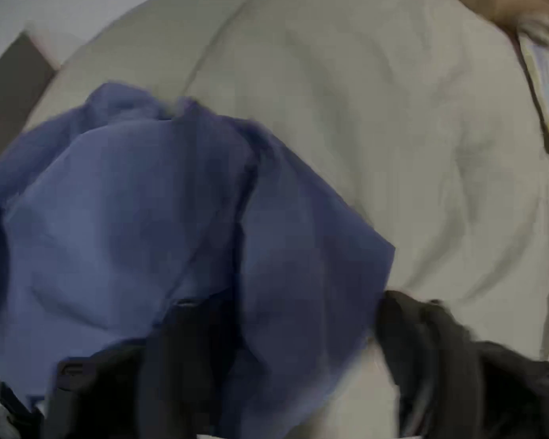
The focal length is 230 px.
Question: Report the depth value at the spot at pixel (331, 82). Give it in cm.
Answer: 13.3 cm from the camera.

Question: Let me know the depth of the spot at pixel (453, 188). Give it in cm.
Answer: 9.9 cm or so.

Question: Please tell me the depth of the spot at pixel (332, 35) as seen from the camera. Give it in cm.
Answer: Close to 14.9 cm.

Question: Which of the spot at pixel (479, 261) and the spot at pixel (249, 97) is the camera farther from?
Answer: Probably the spot at pixel (249, 97).

